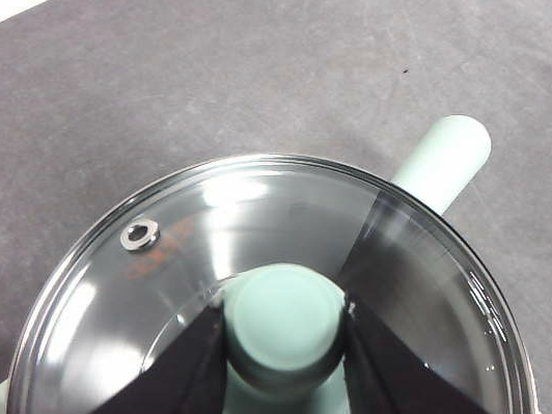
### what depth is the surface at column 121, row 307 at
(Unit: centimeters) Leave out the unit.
16.1

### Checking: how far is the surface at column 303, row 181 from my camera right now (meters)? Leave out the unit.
0.181

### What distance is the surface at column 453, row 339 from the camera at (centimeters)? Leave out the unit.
15.8

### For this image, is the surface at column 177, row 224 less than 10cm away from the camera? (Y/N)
N

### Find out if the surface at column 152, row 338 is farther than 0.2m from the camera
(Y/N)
N

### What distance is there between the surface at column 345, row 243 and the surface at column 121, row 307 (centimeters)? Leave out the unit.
8.3

